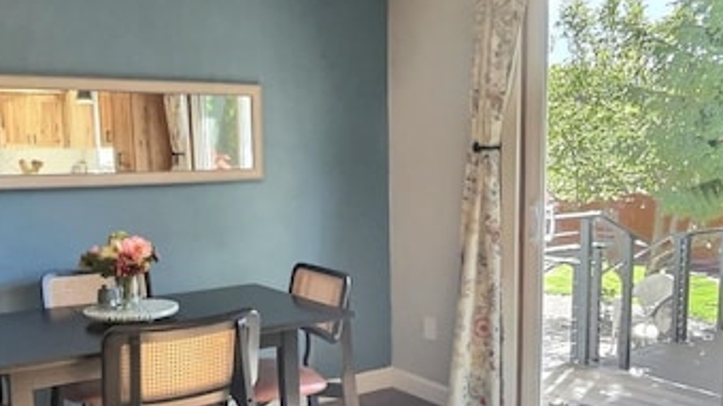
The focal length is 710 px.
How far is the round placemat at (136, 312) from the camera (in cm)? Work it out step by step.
Edge pixels: (81, 313), (179, 309)
Actual size ~ 35.8 cm
Apparent size = sqrt((179 - 81)**2 + (313 - 309)**2) = 98 px
Depth = focal length * actual size / apparent size = 710 * 35.8 / 98 = 259.4 cm
